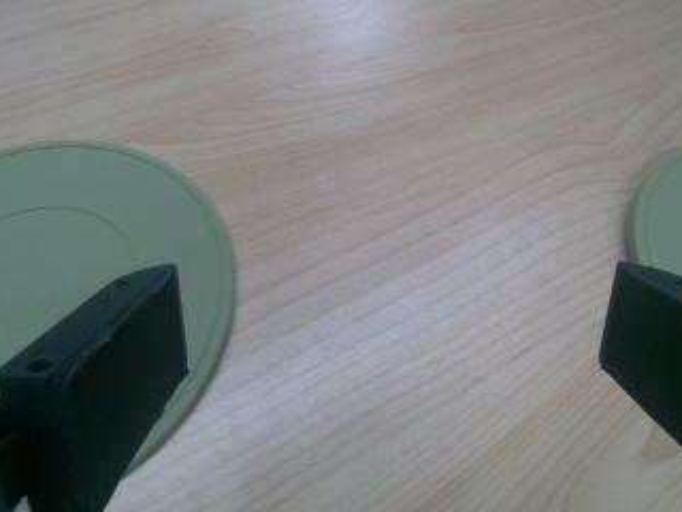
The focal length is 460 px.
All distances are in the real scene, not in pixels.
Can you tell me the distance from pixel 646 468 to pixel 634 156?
0.518ft

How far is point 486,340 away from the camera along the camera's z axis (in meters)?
0.194

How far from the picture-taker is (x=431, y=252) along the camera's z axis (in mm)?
211

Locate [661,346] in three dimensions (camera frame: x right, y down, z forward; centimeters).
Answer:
(5.7, 1.6, 8.1)

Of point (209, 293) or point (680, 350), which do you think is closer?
point (680, 350)

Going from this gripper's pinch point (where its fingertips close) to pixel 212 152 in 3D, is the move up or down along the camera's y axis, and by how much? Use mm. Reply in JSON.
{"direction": "up", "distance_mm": 59}

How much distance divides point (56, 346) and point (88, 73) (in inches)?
9.26

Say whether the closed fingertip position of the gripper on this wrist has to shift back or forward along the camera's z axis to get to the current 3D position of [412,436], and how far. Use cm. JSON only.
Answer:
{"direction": "forward", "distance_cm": 6.1}

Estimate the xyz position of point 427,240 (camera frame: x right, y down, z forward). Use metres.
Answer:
(0.040, -0.007, 0.214)

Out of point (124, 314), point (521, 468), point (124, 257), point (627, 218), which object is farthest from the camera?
point (627, 218)

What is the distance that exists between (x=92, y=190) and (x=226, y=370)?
105 mm

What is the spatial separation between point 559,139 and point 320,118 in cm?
12.9

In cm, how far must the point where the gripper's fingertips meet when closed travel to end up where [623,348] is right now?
5.2

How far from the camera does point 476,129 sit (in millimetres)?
248

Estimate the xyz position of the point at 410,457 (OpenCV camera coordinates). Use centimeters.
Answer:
(2.6, 7.5, 17.1)

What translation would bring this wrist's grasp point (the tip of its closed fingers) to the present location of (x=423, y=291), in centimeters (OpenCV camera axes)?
(2.6, 0.8, 8.8)

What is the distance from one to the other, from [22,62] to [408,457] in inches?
10.92

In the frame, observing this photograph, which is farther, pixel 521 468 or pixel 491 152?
pixel 491 152

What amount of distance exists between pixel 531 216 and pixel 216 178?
154 mm

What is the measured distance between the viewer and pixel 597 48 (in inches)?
11.28

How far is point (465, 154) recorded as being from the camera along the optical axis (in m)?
0.239

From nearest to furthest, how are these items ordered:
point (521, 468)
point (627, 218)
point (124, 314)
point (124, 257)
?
point (124, 314) < point (521, 468) < point (124, 257) < point (627, 218)

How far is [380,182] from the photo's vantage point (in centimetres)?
22.7

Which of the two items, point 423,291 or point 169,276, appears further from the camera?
point 423,291

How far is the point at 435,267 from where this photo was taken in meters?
0.208

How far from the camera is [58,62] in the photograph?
0.251m

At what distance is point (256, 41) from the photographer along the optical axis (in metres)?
0.268
